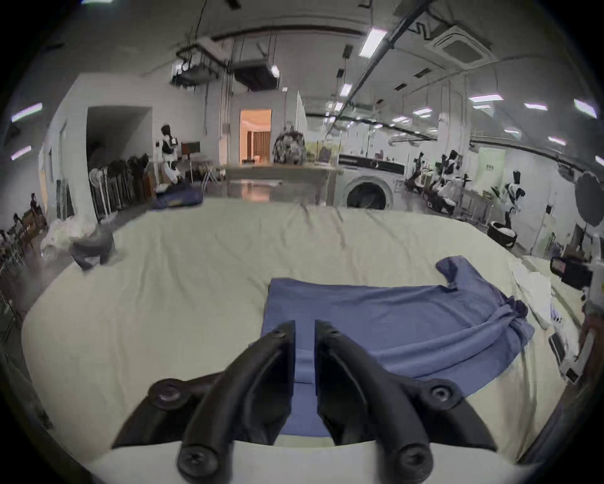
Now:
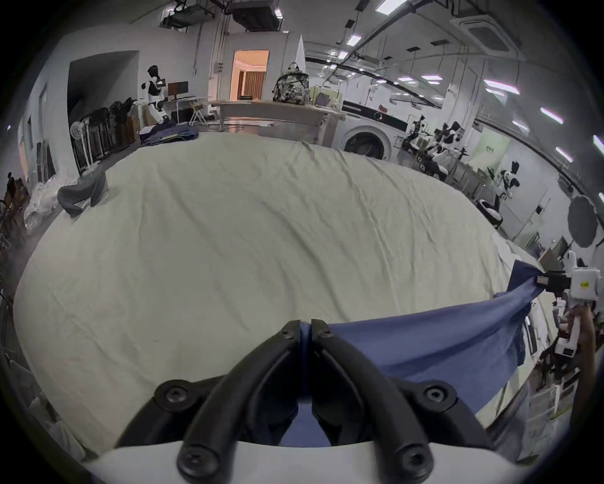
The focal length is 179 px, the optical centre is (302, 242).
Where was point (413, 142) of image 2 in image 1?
[417, 181]
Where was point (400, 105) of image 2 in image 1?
[399, 146]
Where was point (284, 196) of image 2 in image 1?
[271, 268]
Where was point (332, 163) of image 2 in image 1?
[327, 224]
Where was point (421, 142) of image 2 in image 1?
[424, 179]
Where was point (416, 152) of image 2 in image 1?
[421, 190]
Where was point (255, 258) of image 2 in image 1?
[234, 334]
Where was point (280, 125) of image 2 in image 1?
[282, 186]
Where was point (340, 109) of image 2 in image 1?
[337, 164]
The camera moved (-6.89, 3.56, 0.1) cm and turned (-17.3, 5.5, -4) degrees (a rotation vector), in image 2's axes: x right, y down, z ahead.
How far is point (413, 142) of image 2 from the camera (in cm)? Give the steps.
Same point in image 1: (417, 181)
Lens distortion: too large to triangulate
Depth ≈ 510.9 cm
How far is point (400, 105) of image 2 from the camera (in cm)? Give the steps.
Same point in image 1: (399, 146)
Lens distortion: too large to triangulate
Depth ≈ 496.6 cm
